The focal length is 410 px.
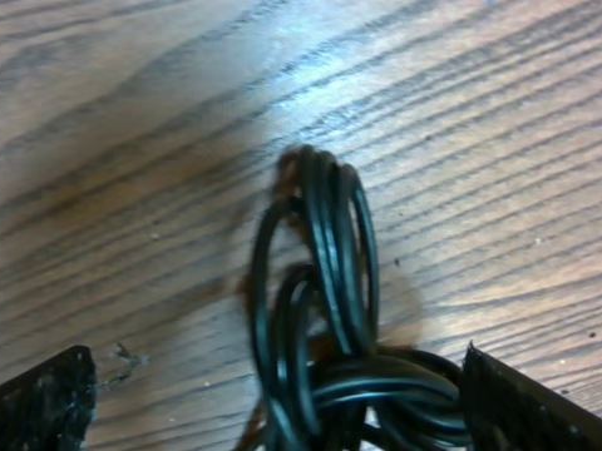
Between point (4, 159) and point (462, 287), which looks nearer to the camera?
point (4, 159)

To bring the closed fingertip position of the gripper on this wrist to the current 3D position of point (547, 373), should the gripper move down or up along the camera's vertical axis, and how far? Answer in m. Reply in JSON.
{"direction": "down", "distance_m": 0.029}

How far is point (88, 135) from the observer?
12.4 cm

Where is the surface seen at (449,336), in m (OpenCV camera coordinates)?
(0.058, 0.043, 0.162)

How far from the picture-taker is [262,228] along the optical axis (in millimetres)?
133

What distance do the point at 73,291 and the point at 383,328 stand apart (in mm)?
111

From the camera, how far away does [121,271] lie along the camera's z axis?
5.30 inches

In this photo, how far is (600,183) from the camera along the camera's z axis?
15.8 cm

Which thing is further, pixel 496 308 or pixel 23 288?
pixel 496 308

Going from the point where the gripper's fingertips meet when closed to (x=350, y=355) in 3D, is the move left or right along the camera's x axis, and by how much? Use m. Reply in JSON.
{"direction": "right", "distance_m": 0.019}

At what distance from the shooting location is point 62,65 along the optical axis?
0.119 metres

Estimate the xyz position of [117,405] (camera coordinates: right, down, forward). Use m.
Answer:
(-0.067, 0.066, 0.145)

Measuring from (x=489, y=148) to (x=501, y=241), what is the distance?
0.116 feet

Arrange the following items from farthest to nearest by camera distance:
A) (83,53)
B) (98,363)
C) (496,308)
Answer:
(496,308) > (98,363) > (83,53)

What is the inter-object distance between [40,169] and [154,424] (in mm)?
99

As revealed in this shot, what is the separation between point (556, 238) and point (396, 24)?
0.101 metres

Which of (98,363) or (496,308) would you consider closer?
(98,363)

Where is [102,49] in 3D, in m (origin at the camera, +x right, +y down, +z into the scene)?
(-0.060, -0.053, 0.120)

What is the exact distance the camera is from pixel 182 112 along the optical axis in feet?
0.418

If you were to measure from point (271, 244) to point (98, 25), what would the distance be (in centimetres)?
8.6

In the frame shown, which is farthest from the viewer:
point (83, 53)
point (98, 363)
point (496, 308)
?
point (496, 308)

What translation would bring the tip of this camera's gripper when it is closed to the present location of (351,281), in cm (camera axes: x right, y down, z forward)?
(1.9, -1.8, 2.1)

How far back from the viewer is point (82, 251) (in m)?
0.131

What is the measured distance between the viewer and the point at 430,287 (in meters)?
0.156

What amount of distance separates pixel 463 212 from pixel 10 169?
0.153 meters

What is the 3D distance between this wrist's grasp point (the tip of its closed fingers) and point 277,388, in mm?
20

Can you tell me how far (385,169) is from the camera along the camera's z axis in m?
0.143
